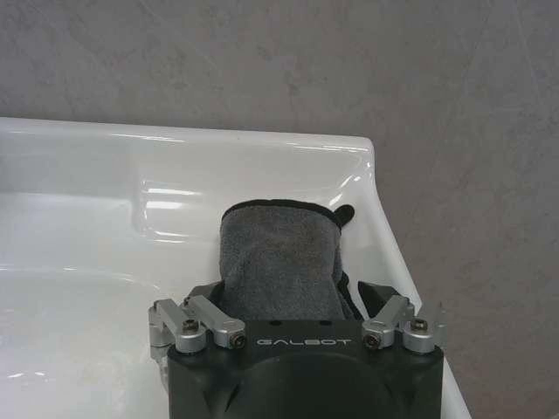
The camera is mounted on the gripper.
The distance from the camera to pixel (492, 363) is 619 millimetres.
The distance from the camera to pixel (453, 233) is 429 millimetres.
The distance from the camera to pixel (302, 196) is 318 millimetres.
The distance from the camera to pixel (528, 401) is 708 millimetres.
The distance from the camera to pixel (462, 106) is 330 millimetres.
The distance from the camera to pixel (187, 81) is 305 millimetres.
